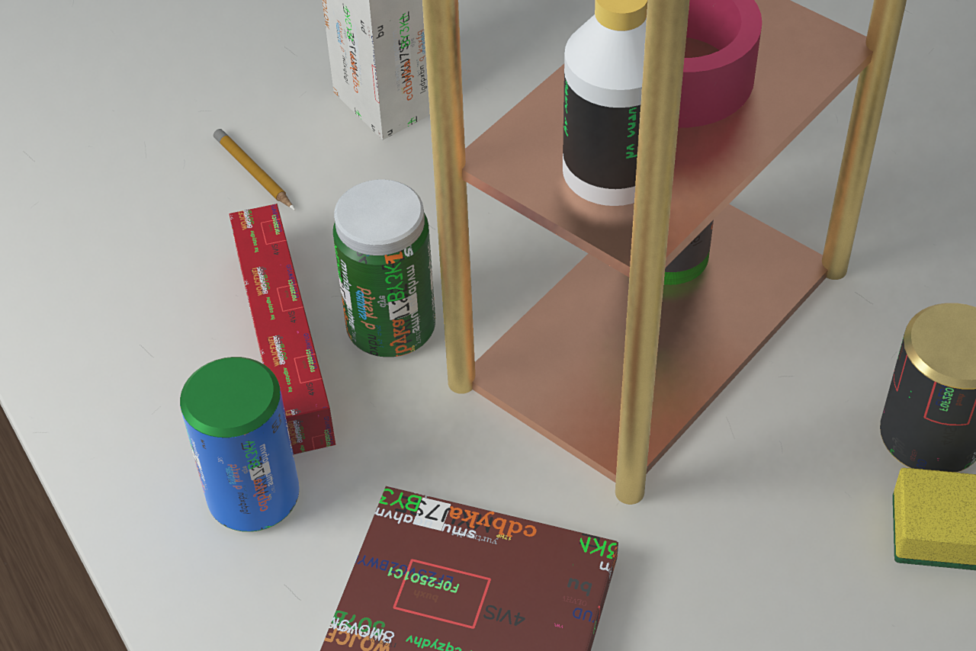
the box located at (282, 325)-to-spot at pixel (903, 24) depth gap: 0.27 metres
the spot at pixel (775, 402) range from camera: 1.23 metres
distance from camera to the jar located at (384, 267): 1.17 metres
